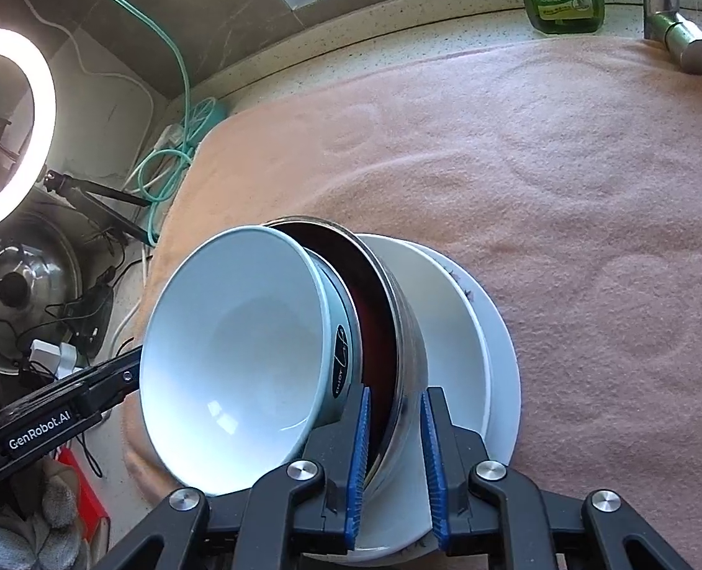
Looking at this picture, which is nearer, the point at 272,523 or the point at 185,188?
the point at 272,523

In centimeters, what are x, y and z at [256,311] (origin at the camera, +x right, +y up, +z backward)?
(-4.4, -1.2, -17.1)

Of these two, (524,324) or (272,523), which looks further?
(524,324)

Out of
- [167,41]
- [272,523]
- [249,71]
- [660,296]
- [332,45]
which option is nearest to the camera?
[272,523]

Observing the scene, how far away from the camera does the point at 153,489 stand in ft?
1.072

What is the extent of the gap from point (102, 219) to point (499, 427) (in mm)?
570

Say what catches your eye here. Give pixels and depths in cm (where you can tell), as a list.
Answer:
- steel bowl (410, 355): 13.9 cm
- pot lid (28, 274)
- pale blue bowl (239, 355): 17.2 cm

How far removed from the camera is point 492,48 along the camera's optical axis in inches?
11.76

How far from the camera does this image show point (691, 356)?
144 millimetres

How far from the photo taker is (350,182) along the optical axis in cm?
30.2

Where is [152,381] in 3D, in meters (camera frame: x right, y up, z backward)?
(-0.097, -0.045, -0.163)

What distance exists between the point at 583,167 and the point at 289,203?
0.243m

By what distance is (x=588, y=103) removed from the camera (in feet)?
0.739

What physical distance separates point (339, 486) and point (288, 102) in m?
0.442

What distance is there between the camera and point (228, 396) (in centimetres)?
16.6

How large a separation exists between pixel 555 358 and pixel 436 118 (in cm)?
21.4

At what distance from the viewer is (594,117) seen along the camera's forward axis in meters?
0.220

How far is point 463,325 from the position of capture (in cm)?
16.7
